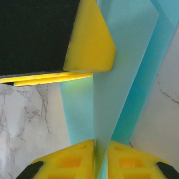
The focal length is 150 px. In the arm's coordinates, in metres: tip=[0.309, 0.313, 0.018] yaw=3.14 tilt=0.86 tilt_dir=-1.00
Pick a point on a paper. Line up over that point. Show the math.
Paper: at (122, 67)
Going straight down, the gripper lands at: (100, 147)
Gap right in the picture: about 0.017 m
Gap up in the picture: about 0.051 m
Picture right, in the arm's axes = (cos(yaw), sin(yaw)) = (cos(3.14), sin(3.14)) = (-1.000, 0.002)
Picture up, in the arm's axes = (-sin(yaw), cos(yaw)) = (-0.002, -1.000)
Move = gap right * picture right + gap up * picture up = 0.017 * (-1.000, 0.002) + 0.051 * (-0.002, -1.000) = (-0.017, -0.051) m
New position = tip + move = (0.309, 0.313) + (-0.017, -0.051) = (0.292, 0.262) m
Distance to move = sqrt((-0.017)^2 + (-0.051)^2) = 0.054 m
Lined up before the move (within 0.02 m)? 0.054 >= 0.02, so no
